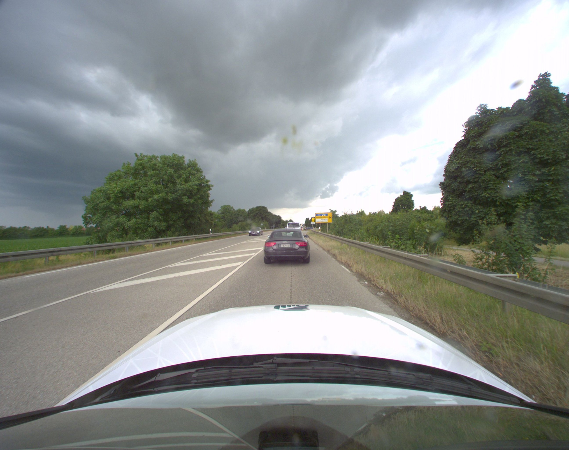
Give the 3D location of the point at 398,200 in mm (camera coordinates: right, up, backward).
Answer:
(18704, 3910, -36114)

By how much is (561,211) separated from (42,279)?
16895mm

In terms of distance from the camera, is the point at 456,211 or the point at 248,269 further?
the point at 456,211

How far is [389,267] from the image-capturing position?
5.92 meters

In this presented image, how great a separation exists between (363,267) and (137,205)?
2015 centimetres

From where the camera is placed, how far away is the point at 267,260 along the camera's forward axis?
8228mm

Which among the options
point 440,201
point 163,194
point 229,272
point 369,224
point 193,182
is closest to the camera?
point 229,272

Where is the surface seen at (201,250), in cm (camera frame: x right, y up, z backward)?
(-561, -169, -1374)

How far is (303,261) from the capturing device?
8.35m

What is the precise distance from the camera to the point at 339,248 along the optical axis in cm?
1146

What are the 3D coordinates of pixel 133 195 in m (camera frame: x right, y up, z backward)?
(-16.70, 3.06, -22.96)

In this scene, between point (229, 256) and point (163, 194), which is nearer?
point (229, 256)

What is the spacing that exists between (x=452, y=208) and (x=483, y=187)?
4.40 feet

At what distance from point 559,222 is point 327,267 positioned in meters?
8.01

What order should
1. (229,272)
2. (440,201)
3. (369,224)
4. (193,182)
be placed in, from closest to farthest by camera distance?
(229,272) → (440,201) → (193,182) → (369,224)

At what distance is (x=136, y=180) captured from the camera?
862 inches

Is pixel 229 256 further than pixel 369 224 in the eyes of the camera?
No

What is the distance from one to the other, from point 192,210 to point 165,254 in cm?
1343

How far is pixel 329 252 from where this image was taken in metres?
11.4

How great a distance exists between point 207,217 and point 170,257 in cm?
2269

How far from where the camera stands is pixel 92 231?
66.0 ft

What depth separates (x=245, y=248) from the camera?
48.5ft

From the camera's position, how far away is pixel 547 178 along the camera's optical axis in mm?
7486
